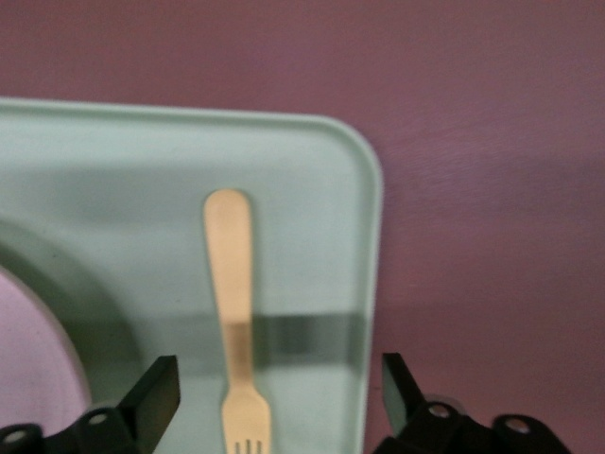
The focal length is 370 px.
[request] Right or left: which way to slide the gripper toward the fork located at (x=247, y=411)?
A. left
B. right
[reply] A
[request] What tool-frame translation puts the tip on the tray located at (x=106, y=184)?
A. left by 86 millimeters, then up by 79 millimeters, then forward by 25 millimeters
B. right by 86 millimeters, then down by 79 millimeters, then forward by 25 millimeters
C. right by 86 millimeters, then up by 79 millimeters, then forward by 25 millimeters
D. left by 86 millimeters, then down by 79 millimeters, then forward by 25 millimeters
[reply] A
[request] How far should the fingers shift up or down, in the wrist frame, to be in line with the fork located at (x=247, y=411)?
A. down by 42 millimeters
B. up by 42 millimeters
[reply] A
[request] What is the forward (approach-axis) distance from the jaw tips to the fork located at (x=247, y=411)?
A. 26 millimeters
B. 54 millimeters
C. 13 millimeters
[reply] A
